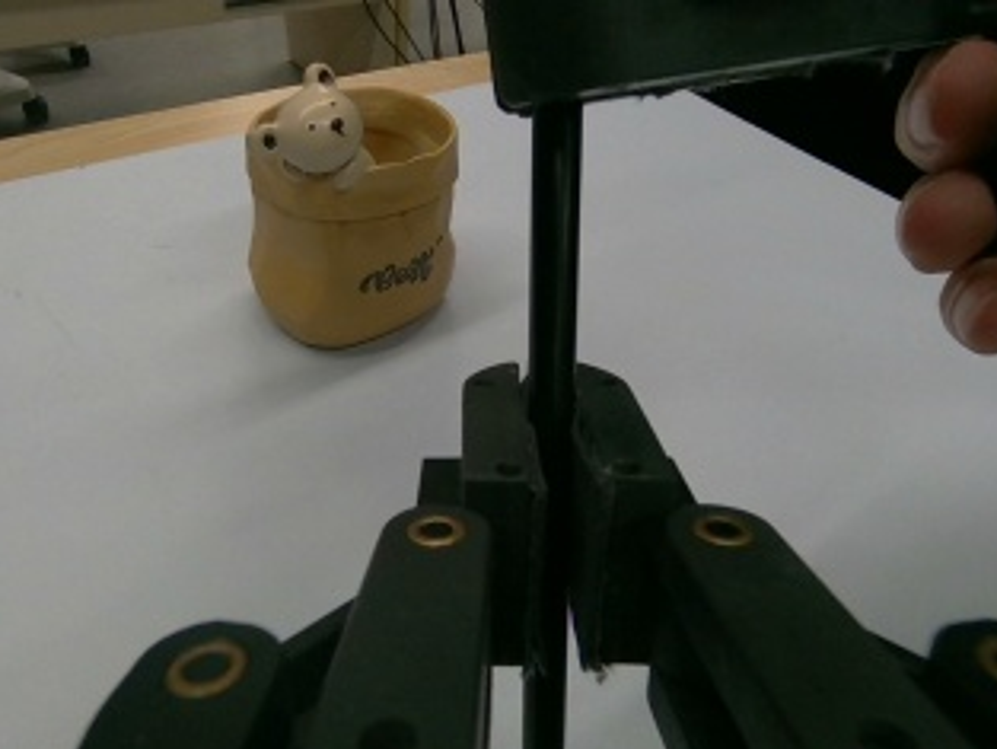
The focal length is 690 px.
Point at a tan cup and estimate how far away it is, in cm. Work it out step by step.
Position in the image: (351, 247)
Edge pixels: (256, 218), (447, 218)
Apparent size = 447 - 256 = 191 px
Real size: about 7.1 cm
Depth = focal length * real size / apparent size = 690 * 7.1 / 191 = 25.6 cm
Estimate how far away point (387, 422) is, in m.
0.257
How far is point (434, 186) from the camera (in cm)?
25.5
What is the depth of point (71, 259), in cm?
31.0
